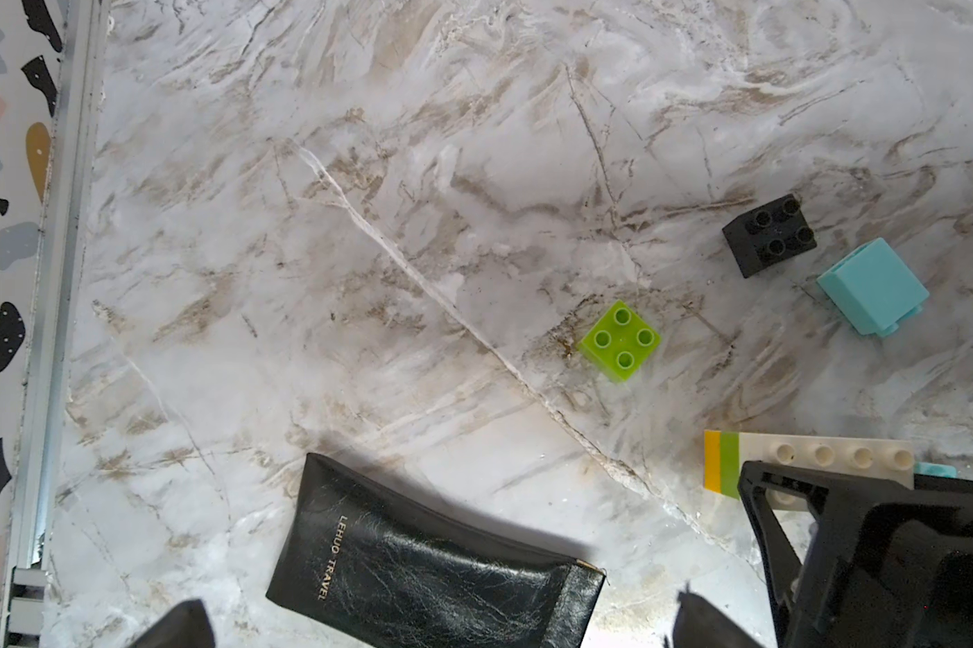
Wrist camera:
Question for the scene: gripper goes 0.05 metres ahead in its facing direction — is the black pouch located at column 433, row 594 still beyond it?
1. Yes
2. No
1
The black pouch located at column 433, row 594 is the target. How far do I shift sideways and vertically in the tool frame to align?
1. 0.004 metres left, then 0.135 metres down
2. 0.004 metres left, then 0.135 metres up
1
